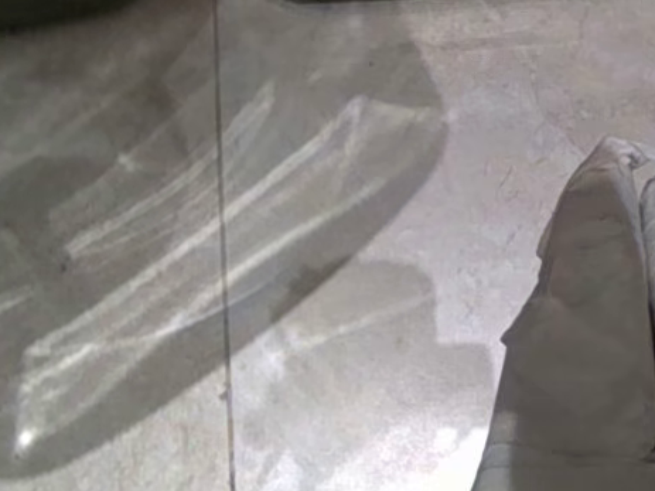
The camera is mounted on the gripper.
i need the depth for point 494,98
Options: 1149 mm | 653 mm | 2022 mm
653 mm
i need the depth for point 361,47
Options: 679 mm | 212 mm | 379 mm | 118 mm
679 mm
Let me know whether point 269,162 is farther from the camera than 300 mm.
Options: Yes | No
Yes
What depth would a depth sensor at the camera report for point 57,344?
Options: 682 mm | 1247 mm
682 mm
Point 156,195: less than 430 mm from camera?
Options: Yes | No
No
